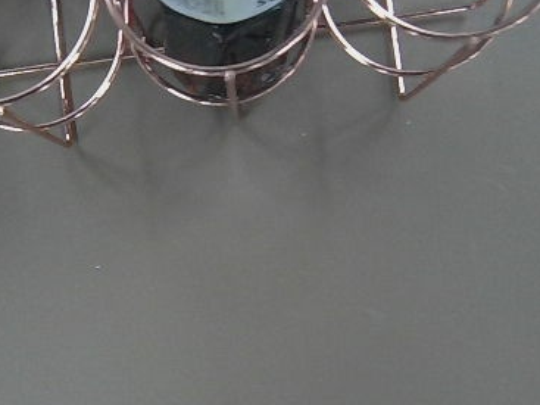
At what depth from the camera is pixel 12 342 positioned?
0.373m

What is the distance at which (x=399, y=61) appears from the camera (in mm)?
387

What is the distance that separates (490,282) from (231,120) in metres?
0.168

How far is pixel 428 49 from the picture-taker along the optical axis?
387mm

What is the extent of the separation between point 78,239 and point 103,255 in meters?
0.017

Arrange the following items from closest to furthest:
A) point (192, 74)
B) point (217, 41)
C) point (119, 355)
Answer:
1. point (217, 41)
2. point (192, 74)
3. point (119, 355)

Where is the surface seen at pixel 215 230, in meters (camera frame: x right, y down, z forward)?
(-0.030, 0.016, 0.379)

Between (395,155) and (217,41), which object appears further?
(395,155)

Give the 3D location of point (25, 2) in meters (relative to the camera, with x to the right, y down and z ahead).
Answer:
(-0.138, -0.114, 0.380)

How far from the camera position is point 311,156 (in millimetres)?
383

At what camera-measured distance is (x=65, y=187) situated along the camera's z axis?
1.236 ft

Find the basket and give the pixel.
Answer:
[65,90]

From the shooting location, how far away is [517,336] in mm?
383

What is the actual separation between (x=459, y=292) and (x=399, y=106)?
0.107m

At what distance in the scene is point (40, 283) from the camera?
0.374 meters

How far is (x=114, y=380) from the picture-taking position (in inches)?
14.72

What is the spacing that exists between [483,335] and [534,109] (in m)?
0.127

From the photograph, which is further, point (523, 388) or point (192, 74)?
point (523, 388)
